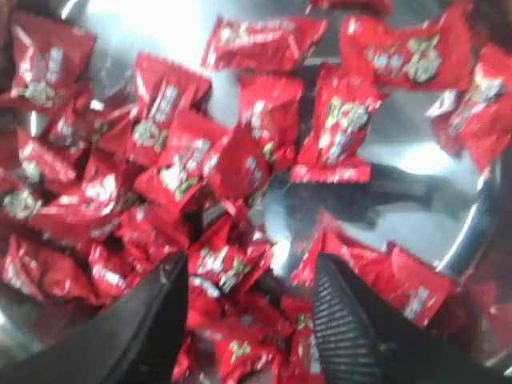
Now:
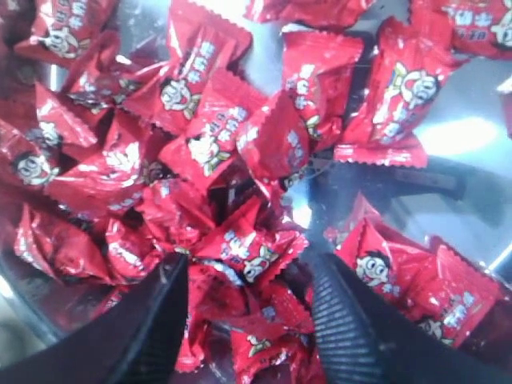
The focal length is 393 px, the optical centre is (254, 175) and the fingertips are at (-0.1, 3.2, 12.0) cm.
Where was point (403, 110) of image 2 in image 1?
[342, 135]
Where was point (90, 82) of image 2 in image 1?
[67, 126]
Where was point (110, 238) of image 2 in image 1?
[93, 261]
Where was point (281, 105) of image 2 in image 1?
[238, 135]
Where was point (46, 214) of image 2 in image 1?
[32, 243]
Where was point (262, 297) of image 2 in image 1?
[239, 306]
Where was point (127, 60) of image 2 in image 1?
[100, 105]
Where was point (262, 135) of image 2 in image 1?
[222, 161]
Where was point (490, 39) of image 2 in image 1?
[405, 75]
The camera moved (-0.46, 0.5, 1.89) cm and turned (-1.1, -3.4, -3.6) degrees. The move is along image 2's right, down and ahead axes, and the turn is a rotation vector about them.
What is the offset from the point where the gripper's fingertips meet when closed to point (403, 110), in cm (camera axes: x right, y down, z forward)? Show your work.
In image 1: (342, 135)
Lens distortion: small
Corrected for the turn = (342, 135) rotated by (1.1, 3.4, 3.6) degrees = (370, 133)
Disparity in x = 370 - 403 = -33 px
Pixels from centre = 370 - 254 = 116 px
Depth = (focal length × move right - pixels from centre × move ahead) / disparity = (393 × (-0.46) - 116 × 1.89) / (-33) = (-180.78 - 219.24) / (-33) = -400.02 / (-33) = 12.1 cm
Right of the camera = (x - centre x) × depth / focal length = (403 - 254) × 12.1 / 393 = 4.6 cm
Down from the camera = (y - centre y) × depth / focal length = (110 - 175) × 12.1 / 393 = -2.0 cm
Offset = (right, down, depth) - fingertips = (4.6, -2.0, 12.1) - (-0.1, 3.2, 12.0) = (4.7, -5.2, 0.1) cm
Is that point where the fingertips would close? no
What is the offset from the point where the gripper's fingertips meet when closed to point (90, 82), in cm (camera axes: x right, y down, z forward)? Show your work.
In image 1: (67, 126)
Lens distortion: small
Corrected for the turn = (67, 126) rotated by (1.1, 3.4, 3.6) degrees = (98, 109)
Disparity in y = 109 - 82 = 27 px
Pixels from centre = 109 - 175 = -66 px
Depth = (focal length × move down - pixels from centre × move ahead) / disparity = (393 × 0.5 - (-66) × 1.89) / 27 = (196.5 - (-124.74)) / 27 = 321.24 / 27 = 11.9 cm
Right of the camera = (x - centre x) × depth / focal length = (90 - 254) × 11.9 / 393 = -5.0 cm
Down from the camera = (y - centre y) × depth / focal length = (82 - 175) × 11.9 / 393 = -2.8 cm
Offset = (right, down, depth) - fingertips = (-5.0, -2.8, 11.9) - (-0.1, 3.2, 12.0) = (-4.9, -6.0, -0.1) cm
Is that point where the fingertips would close? no
